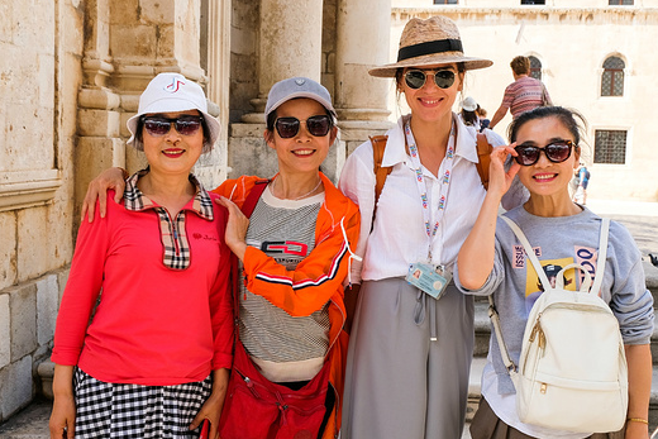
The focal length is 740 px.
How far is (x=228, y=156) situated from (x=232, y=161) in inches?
2.6

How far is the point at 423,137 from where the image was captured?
2653 mm

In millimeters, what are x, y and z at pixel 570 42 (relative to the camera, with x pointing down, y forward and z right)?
(-7201, 30454, 9799)

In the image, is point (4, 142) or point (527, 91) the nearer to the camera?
point (4, 142)

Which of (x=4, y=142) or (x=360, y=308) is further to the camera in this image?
(x=4, y=142)

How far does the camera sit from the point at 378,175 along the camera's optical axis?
2.62 m

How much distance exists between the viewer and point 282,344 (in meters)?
2.44

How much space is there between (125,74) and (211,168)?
1019 millimetres

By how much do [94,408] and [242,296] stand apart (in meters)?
0.59

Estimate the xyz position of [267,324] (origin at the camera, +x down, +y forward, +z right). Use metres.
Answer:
(0.35, 2.47, -0.20)

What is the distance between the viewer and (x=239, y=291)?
2.57m

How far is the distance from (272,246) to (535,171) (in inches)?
34.5

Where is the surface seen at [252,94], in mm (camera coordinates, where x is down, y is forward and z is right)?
(-1277, 7587, -782)

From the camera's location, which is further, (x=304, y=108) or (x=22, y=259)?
(x=22, y=259)

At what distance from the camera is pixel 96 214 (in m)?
2.38

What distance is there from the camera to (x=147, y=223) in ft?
7.82

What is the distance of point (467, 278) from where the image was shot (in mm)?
2303

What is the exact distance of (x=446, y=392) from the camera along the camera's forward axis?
2532 mm

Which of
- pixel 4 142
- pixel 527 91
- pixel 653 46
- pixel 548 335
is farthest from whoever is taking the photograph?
pixel 653 46

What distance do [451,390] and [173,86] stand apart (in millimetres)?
1386

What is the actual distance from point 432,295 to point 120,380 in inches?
40.7

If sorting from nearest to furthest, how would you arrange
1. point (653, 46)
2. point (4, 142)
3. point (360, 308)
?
point (360, 308)
point (4, 142)
point (653, 46)

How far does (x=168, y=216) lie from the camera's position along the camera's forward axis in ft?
7.91
